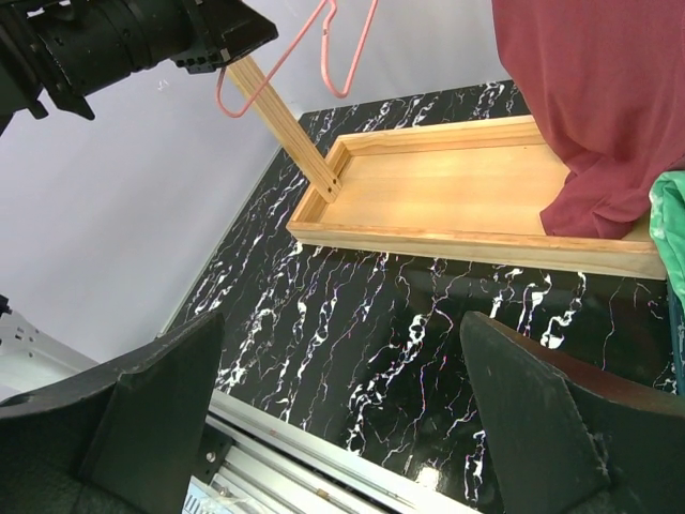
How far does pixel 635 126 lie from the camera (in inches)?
16.45

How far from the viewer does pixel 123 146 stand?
0.843 metres

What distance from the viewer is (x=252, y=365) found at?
2.265 ft

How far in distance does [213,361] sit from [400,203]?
61.6cm

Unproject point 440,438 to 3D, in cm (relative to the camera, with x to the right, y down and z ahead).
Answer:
(10.9, 20.5, 48.4)

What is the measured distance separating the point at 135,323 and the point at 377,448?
25.11 inches

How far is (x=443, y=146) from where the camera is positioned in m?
0.738

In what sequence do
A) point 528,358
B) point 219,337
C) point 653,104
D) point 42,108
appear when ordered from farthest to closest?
1. point 653,104
2. point 42,108
3. point 219,337
4. point 528,358

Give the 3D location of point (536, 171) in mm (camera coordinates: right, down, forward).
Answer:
(284, -134, 622)

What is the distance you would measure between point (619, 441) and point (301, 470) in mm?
551

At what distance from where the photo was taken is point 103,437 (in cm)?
7.6

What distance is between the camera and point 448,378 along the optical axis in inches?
20.42

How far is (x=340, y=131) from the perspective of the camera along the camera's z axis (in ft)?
3.163

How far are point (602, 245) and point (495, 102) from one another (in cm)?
40.7

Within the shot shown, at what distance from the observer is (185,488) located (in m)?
0.114

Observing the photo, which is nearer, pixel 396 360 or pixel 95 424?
pixel 95 424

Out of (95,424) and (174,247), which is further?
(174,247)
